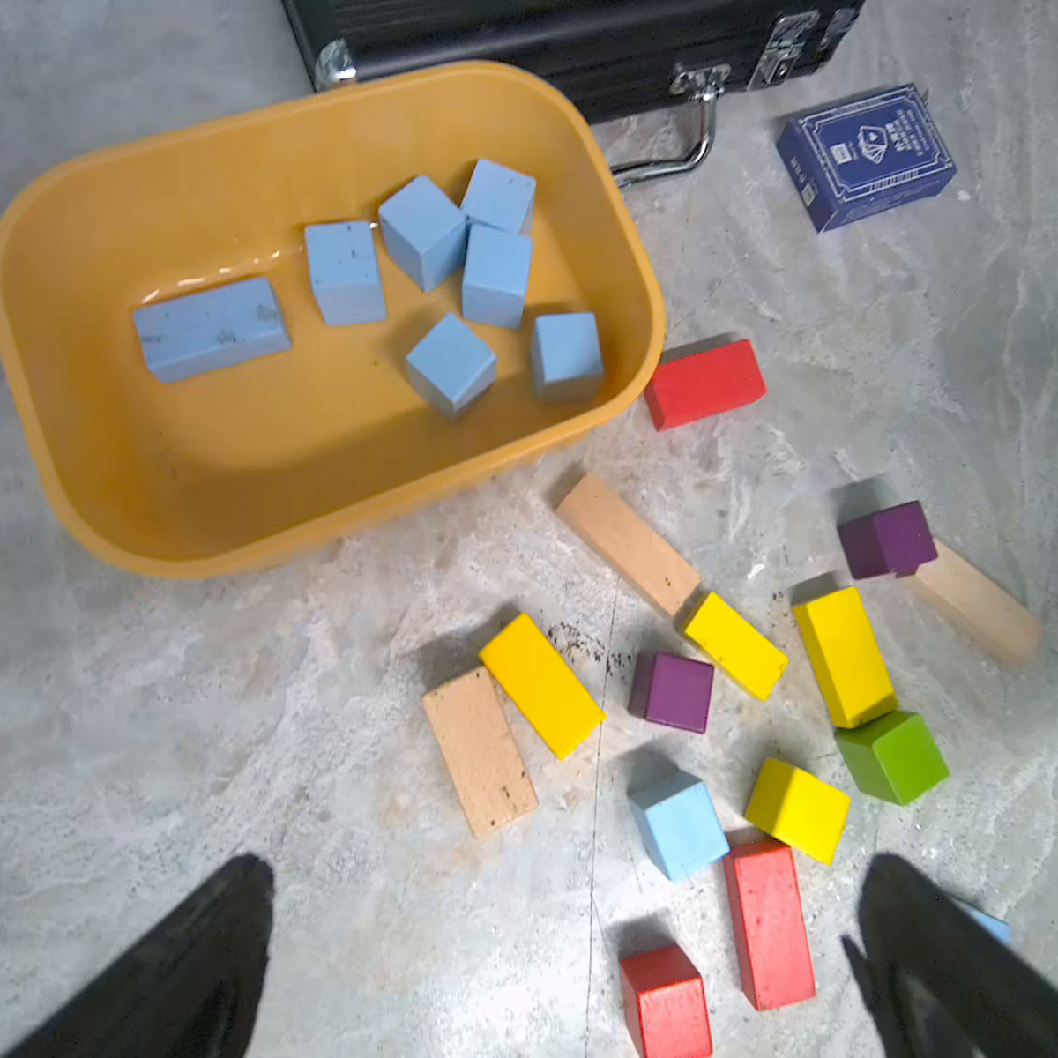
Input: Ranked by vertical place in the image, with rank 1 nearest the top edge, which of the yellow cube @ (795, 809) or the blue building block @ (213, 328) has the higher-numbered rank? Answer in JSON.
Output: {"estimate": "the yellow cube"}
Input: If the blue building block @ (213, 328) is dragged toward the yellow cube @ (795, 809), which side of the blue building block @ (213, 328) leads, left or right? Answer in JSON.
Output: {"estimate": "right"}
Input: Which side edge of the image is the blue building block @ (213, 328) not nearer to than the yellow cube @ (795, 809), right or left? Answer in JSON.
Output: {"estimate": "right"}
